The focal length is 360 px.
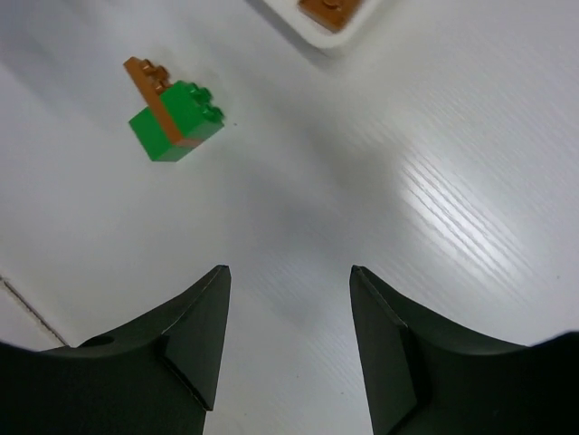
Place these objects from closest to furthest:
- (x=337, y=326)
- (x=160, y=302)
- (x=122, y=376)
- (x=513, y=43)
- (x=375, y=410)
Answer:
1. (x=122, y=376)
2. (x=375, y=410)
3. (x=513, y=43)
4. (x=337, y=326)
5. (x=160, y=302)

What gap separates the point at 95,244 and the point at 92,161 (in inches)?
2.66

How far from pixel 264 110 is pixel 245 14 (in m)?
0.064

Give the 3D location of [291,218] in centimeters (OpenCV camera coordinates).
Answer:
(-0.3, -0.2, 25.4)

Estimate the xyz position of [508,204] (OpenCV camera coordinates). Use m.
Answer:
(0.134, -0.011, 0.222)

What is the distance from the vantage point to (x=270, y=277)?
0.265 metres

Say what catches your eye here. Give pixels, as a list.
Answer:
- reddish-brown lego [330, 10]

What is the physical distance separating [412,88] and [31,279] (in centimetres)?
34.9

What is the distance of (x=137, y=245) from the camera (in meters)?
0.284

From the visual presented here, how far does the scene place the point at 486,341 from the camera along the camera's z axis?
2.84 inches

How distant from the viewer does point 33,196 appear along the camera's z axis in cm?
29.9

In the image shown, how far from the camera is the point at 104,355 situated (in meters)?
0.055

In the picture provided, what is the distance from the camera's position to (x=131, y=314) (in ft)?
0.972

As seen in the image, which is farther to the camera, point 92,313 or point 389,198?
point 92,313

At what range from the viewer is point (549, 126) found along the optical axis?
210mm

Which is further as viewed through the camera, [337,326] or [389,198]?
[337,326]

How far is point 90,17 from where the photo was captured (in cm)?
26.3

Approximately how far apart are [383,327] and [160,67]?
9.30 inches
